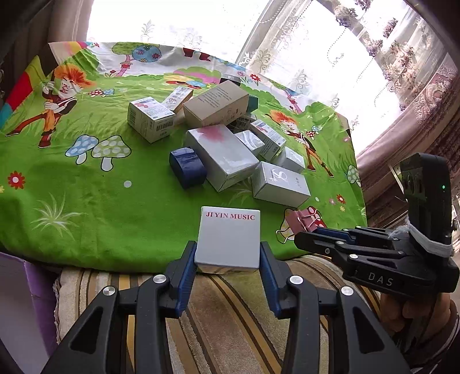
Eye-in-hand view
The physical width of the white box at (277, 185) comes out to fifty-three millimetres.
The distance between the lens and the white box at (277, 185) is two hundred twenty-six millimetres.
